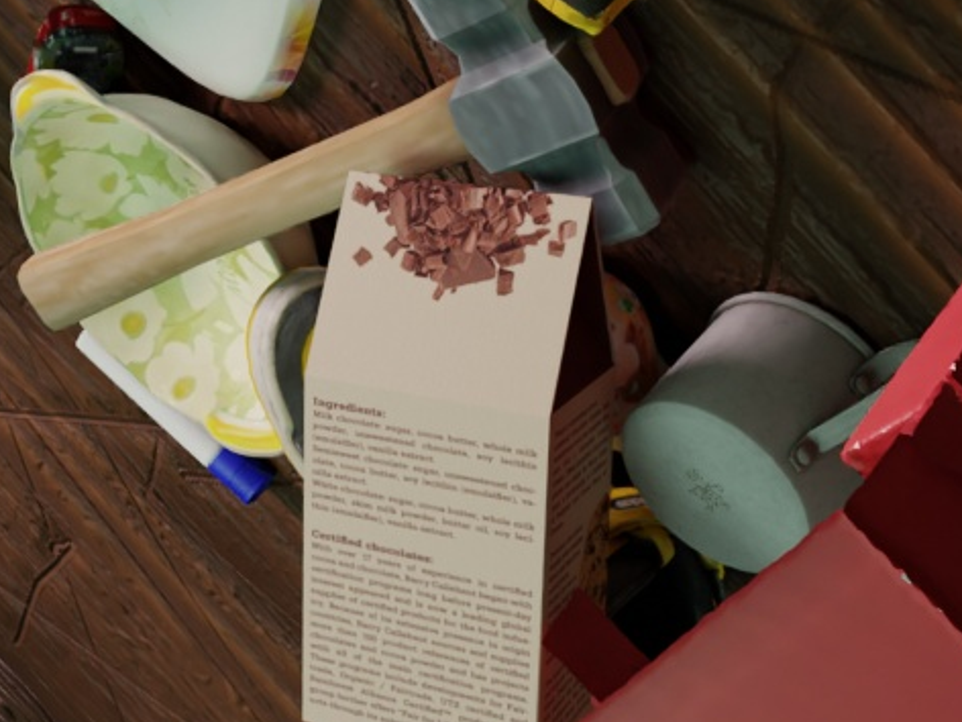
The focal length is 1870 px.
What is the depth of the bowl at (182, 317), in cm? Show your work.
Edge pixels: (20, 79), (277, 457)
Real span across the view ≈ 21.9 cm
Span in the image = √((277 − 20)² + (457 − 79)²) = 457 px
Depth = focal length × real span / span in the image = 1870 × 21.9 / 457 = 89.6 cm
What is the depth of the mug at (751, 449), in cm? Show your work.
Edge pixels: (804, 300), (704, 559)
Real span across the view ≈ 10.1 cm
Span in the image = √((804 − 704)² + (559 − 300)²) = 278 px
Depth = focal length × real span / span in the image = 1870 × 10.1 / 278 = 67.9 cm
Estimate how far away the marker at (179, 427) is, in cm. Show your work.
Edge pixels: (75, 343), (271, 483)
Real span across the view ≈ 13.5 cm
Span in the image = √((271 − 75)² + (483 − 343)²) = 241 px
Depth = focal length × real span / span in the image = 1870 × 13.5 / 241 = 104.8 cm
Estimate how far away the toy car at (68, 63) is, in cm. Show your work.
Edge pixels: (109, 16), (11, 129)
Real span across the view ≈ 7.2 cm
Span in the image = √((109 − 11)² + (129 − 16)²) = 150 px
Depth = focal length × real span / span in the image = 1870 × 7.2 / 150 = 89.8 cm
